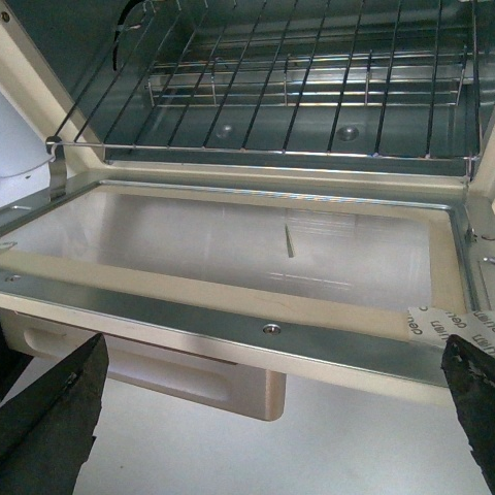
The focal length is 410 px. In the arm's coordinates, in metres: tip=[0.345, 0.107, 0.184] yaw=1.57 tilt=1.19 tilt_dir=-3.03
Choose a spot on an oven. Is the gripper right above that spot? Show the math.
Oven: at (265, 172)
Where the gripper would land: (320, 462)
Gap right in the picture ≈ -0.011 m
Gap up in the picture ≈ 0.155 m
Picture right, in the arm's axes = (cos(yaw), sin(yaw)) = (cos(1.57), sin(1.57)) = (0.001, 1.000)
Picture up, in the arm's axes = (-sin(yaw), cos(yaw)) = (-1.000, 0.001)
Move = gap right * picture right + gap up * picture up = -0.011 * (0.001, 1.000) + 0.155 * (-1.000, 0.001) = (-0.155, -0.011) m
Goal = tip + move = (0.345, 0.107) + (-0.155, -0.011) = (0.190, 0.096) m
Distance to move = sqrt((-0.155)^2 + (-0.011)^2) = 0.155 m
Lined up (within 0.02 m)? 0.155 >= 0.02, so no
